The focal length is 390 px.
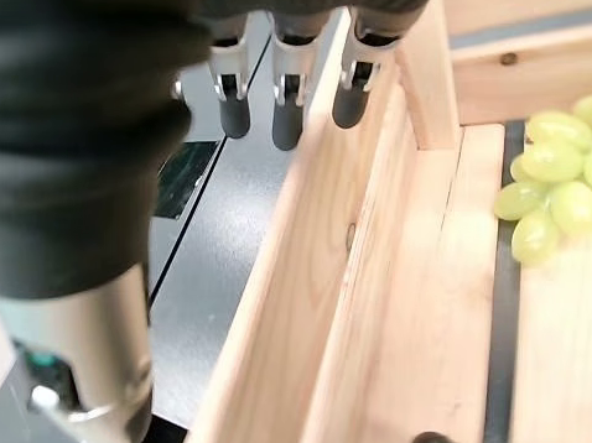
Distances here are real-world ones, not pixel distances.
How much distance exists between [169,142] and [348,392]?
0.583 ft

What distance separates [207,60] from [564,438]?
0.226 meters

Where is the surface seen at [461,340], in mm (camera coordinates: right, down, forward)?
(90, 66, 234)

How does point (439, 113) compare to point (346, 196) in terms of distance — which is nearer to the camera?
point (346, 196)

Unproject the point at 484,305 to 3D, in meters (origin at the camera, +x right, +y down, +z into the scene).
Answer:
(0.104, 0.047, 0.239)

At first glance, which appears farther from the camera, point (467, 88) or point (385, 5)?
point (467, 88)

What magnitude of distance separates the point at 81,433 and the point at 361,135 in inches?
7.22

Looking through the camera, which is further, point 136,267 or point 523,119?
point 523,119

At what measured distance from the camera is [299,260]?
0.525 ft

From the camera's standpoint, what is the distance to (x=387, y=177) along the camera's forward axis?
249 mm

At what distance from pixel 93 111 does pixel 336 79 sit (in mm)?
165

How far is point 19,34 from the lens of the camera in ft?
0.127

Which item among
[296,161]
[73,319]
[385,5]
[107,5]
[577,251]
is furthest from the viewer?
[577,251]

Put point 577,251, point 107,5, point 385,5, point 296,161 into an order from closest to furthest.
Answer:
1. point 107,5
2. point 385,5
3. point 296,161
4. point 577,251

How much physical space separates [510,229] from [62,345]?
0.257 m

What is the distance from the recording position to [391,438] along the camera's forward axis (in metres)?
0.219

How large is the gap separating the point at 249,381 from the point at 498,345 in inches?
6.07

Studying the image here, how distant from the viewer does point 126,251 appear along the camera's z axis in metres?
0.064

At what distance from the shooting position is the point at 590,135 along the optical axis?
0.234 meters

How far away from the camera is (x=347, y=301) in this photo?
19.7cm

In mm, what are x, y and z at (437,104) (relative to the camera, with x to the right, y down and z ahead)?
(92, -77, 275)

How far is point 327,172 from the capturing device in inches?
7.15

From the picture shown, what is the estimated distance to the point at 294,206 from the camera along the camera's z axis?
0.157 meters
